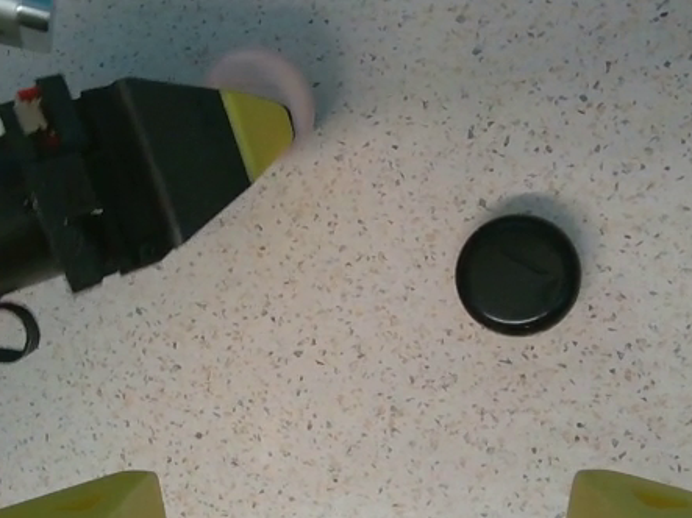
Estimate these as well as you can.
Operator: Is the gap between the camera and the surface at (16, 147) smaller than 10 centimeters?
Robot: No
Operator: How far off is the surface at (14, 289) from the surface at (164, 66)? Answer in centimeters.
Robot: Looks like 17.4 centimeters.
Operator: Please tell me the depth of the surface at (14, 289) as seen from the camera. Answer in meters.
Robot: That's 0.205 meters.
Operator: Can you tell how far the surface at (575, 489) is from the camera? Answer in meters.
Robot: I'd say 0.089 meters.
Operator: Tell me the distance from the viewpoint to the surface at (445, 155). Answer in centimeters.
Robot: About 27.2 centimeters.
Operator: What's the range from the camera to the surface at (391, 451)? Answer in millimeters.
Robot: Looks like 271 millimeters.
